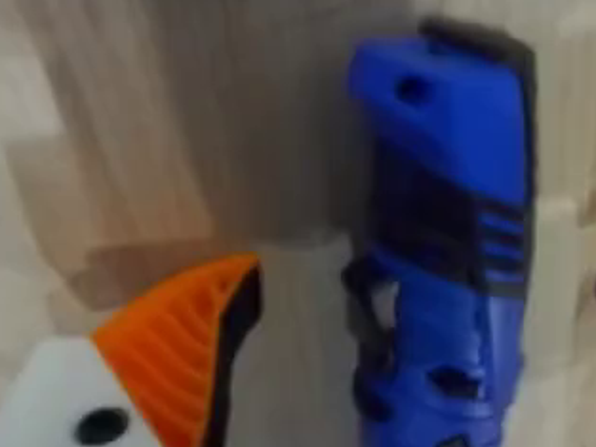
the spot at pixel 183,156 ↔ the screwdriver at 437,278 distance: 0.07 m
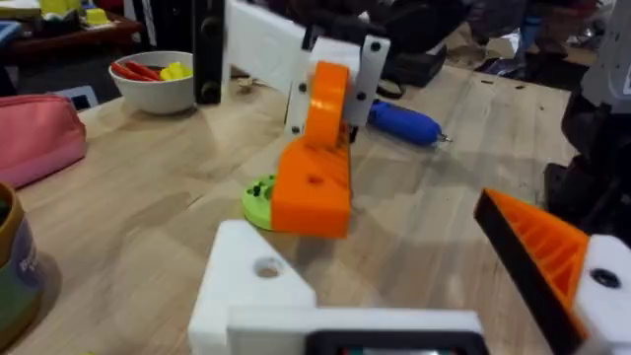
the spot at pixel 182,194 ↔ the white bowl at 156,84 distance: 0.20 m
